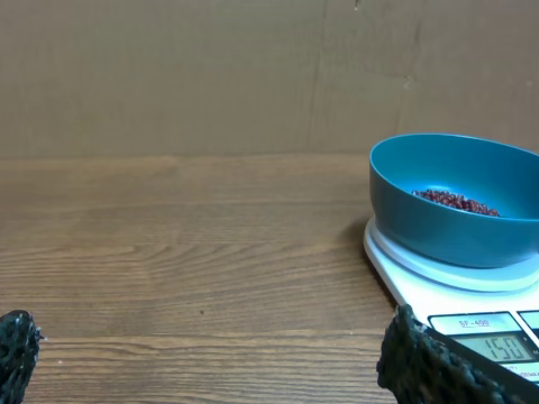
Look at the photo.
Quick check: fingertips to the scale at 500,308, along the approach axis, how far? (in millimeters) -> Something like 153 mm.
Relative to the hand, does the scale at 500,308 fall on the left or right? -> Right, I think.
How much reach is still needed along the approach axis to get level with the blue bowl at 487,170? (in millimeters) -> It's 285 mm.
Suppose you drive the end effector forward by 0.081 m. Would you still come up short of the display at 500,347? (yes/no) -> Yes
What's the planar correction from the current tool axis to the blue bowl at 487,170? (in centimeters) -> It's 28.4 cm to the right and 6.3 cm down.
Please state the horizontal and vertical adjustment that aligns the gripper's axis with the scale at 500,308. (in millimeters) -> To center the scale at 500,308 on the tool axis, the gripper moves 228 mm to the right and 131 mm down.
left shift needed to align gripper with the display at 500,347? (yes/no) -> No
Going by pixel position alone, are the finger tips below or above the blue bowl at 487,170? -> The finger tips appear below the blue bowl at 487,170 in the picture.
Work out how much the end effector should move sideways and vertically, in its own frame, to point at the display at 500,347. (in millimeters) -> To center the display at 500,347 on the tool axis, the gripper moves 209 mm to the right and 139 mm down.
